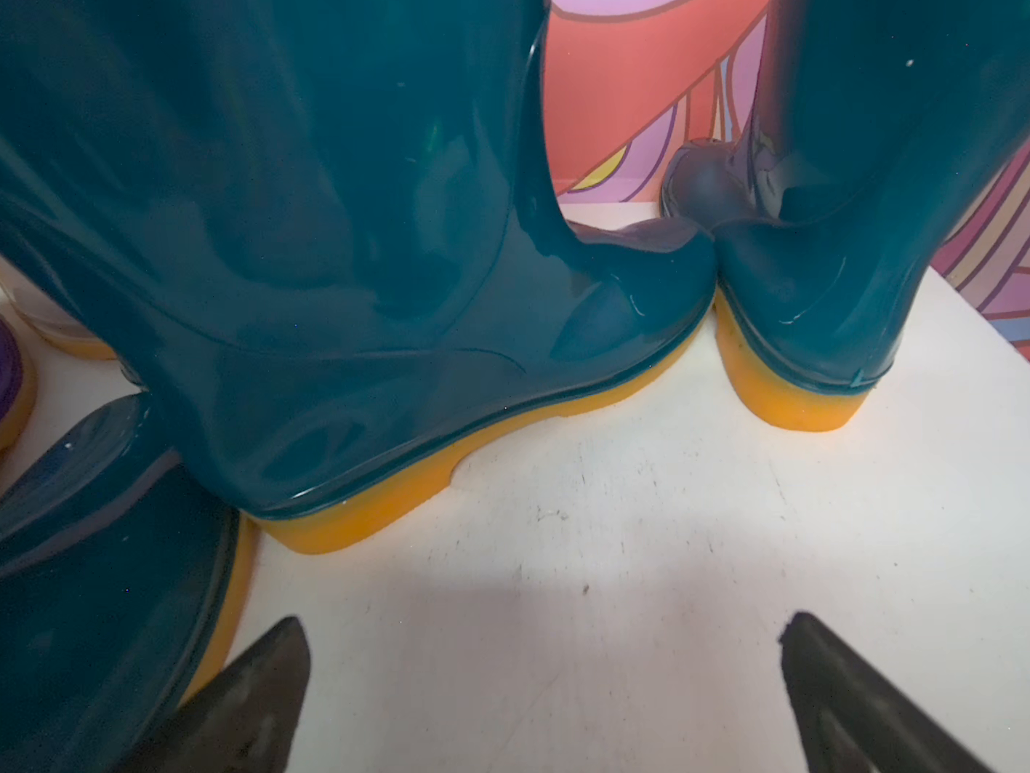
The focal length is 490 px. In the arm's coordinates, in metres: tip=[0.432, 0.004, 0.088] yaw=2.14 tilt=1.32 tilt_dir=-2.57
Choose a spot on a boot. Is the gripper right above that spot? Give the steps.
Boot: pixel (939, 32)
Where the gripper would land: (546, 752)
Error right in the picture ≈ 0.103 m
Error up in the picture ≈ 0.119 m
Picture right, in the arm's axes = (cos(yaw), sin(yaw)) = (cos(2.14), sin(2.14)) = (-0.539, 0.842)
Picture up, in the arm's axes = (-sin(yaw), cos(yaw)) = (-0.842, -0.539)
Move = error right * picture right + error up * picture up = 0.103 * (-0.539, 0.842) + 0.119 * (-0.842, -0.539) = (-0.156, 0.023) m
Target = tip + move = (0.432, 0.004) + (-0.156, 0.023) = (0.276, 0.027) m
Distance to move = sqrt((-0.156)^2 + 0.023^2) = 0.158 m
Lined up (within 0.02 m)? 0.158 >= 0.02, so no
